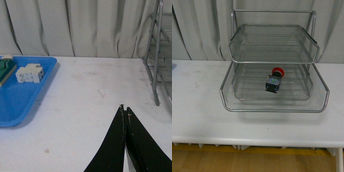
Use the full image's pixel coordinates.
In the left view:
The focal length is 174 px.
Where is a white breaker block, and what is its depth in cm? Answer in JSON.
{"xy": [30, 73], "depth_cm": 55.9}
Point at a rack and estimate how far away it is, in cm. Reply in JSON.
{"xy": [157, 50], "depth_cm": 49.3}
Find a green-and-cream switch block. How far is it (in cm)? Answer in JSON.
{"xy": [0, 72], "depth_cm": 57.2}
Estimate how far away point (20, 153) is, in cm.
36.5
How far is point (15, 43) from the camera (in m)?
0.714
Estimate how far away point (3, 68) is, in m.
0.588
